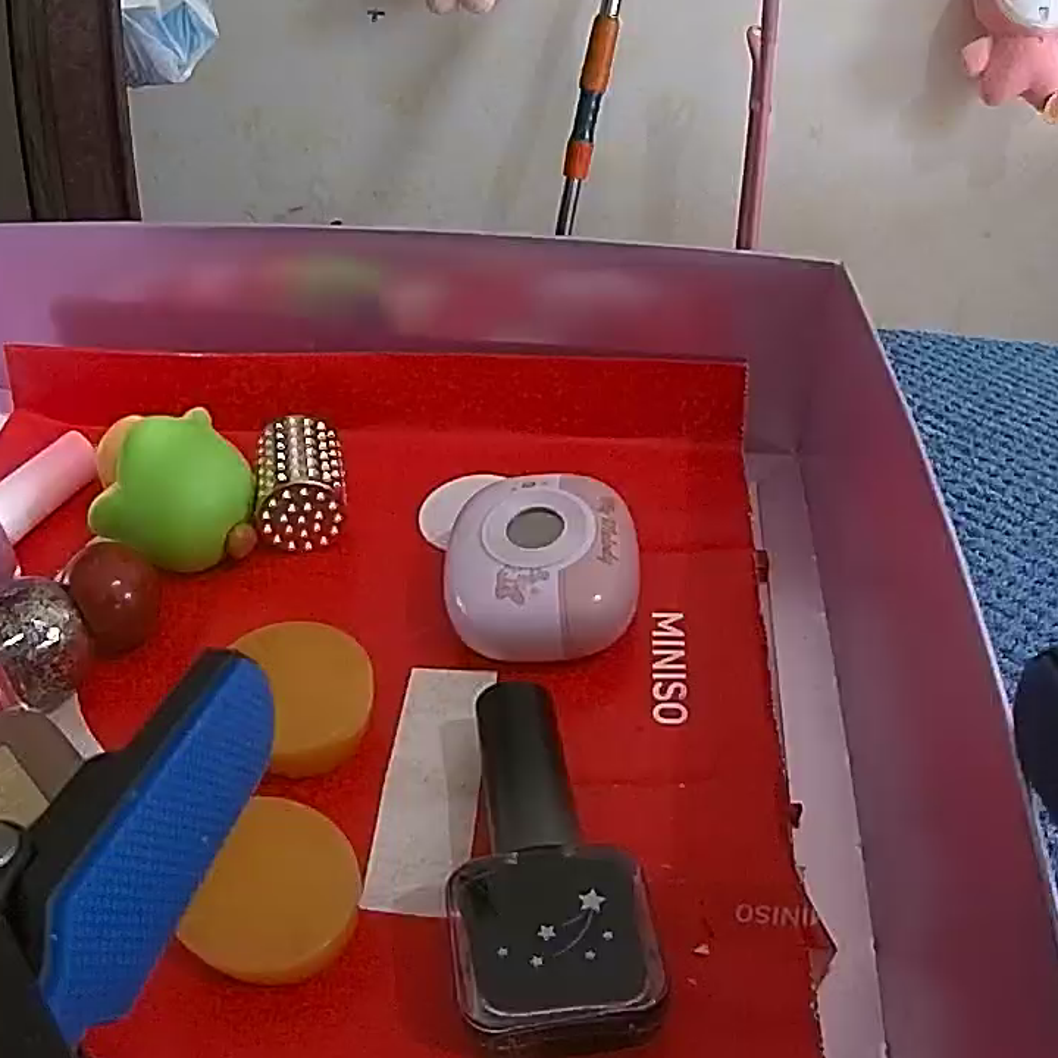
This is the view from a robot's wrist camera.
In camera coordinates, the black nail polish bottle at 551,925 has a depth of 12.9 centimeters.
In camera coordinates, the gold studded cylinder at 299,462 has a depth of 22.7 centimeters.
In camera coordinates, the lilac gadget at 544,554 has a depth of 20.2 centimeters.
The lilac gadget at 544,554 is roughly 4.5 centimeters across.
